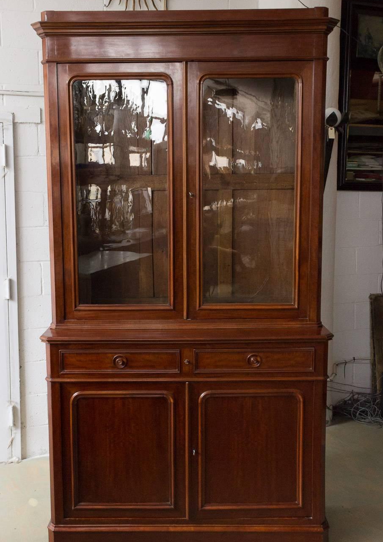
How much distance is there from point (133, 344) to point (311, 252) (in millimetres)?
809

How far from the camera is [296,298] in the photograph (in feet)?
7.08

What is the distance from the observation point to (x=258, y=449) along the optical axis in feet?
7.17

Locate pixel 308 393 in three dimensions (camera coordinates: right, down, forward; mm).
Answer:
(479, 502, 2166)

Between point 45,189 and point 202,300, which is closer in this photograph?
point 202,300

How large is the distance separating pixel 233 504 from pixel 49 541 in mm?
791

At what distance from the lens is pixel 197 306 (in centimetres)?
217

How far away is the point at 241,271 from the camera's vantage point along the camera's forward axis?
221 centimetres

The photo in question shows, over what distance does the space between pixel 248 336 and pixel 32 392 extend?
1.48 m

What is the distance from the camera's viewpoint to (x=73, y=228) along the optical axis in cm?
212

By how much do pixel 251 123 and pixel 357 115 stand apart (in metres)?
1.58

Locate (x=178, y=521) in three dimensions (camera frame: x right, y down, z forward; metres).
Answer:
(-0.05, 1.04, 2.20)

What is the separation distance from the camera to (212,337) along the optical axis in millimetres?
2117

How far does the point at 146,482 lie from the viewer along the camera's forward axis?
2.20 metres

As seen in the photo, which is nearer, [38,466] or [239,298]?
[239,298]

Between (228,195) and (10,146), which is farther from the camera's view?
(10,146)

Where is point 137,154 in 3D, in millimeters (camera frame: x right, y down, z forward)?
(-222, -477, 2166)

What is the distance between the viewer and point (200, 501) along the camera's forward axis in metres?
2.19

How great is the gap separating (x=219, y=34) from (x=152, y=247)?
0.87 meters

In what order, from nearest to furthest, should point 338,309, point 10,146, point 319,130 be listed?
point 319,130
point 10,146
point 338,309

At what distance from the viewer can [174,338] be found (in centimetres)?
212

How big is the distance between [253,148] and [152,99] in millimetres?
453

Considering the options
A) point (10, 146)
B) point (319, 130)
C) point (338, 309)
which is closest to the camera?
point (319, 130)
